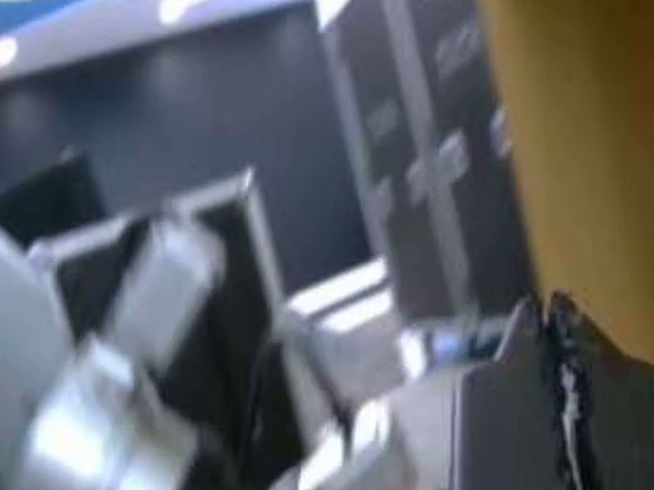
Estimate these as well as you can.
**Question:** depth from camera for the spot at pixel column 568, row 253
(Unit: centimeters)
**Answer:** That's 57.0 centimeters.

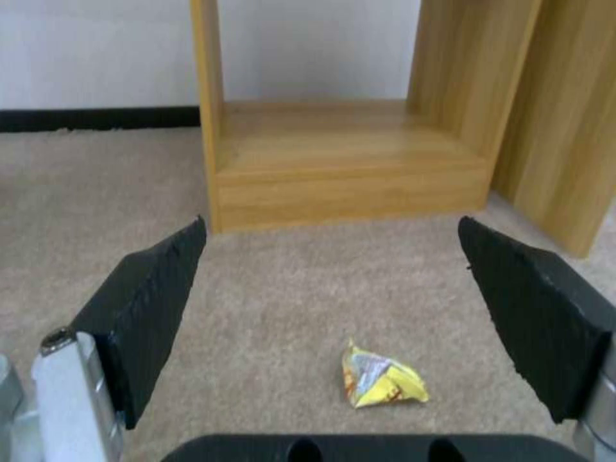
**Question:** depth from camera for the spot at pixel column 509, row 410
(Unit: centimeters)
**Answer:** That's 35.5 centimeters.

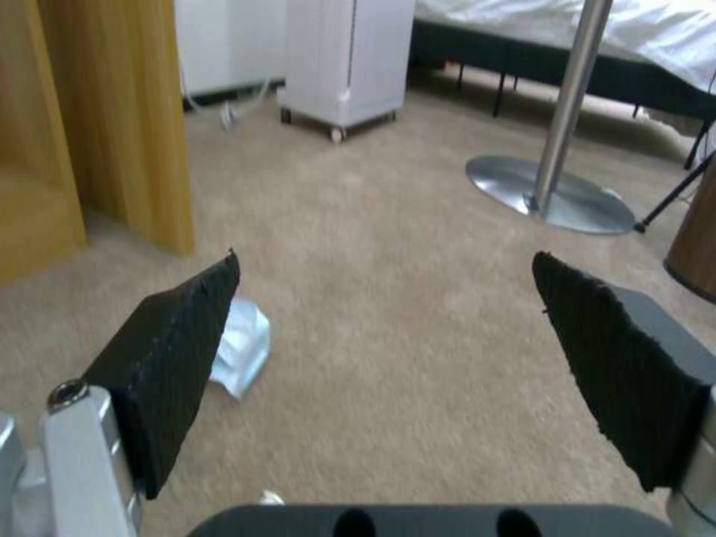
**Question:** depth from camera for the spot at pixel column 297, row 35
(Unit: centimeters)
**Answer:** That's 128.3 centimeters.

